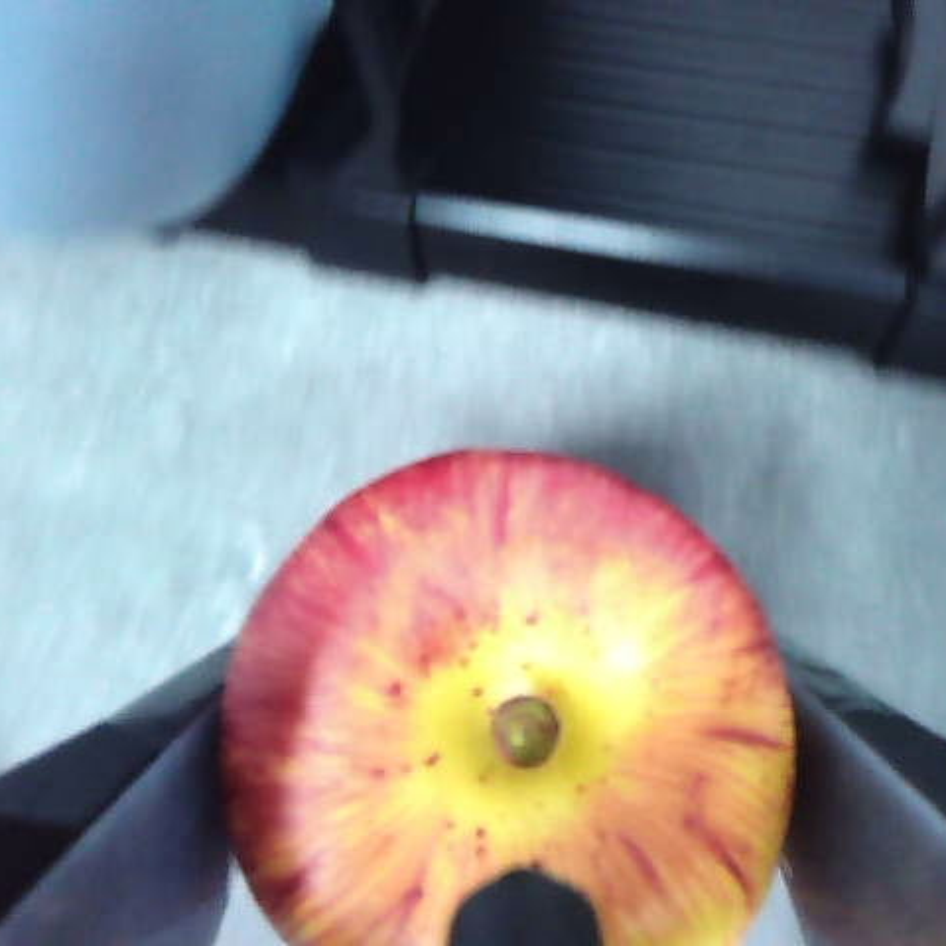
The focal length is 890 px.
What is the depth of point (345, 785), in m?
0.09
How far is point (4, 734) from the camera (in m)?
0.17
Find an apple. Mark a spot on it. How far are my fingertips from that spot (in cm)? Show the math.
Where the fingertips would meet: at (509, 641), depth ≈ 13.4 cm
Apple: at (505, 669), depth ≈ 9.5 cm
Forward = object depth − fingertip depth = 9.5 − 13.4 = -3.9 cm
Right of the fingertips ≈ 0.0 cm
Down from the fingertips ≈ -0.5 cm
Distance = √(forward² + right² + down²) = √((-3.9)² + 0.0² + (-0.5)²) = 3.9 cm
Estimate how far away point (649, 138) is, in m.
0.18
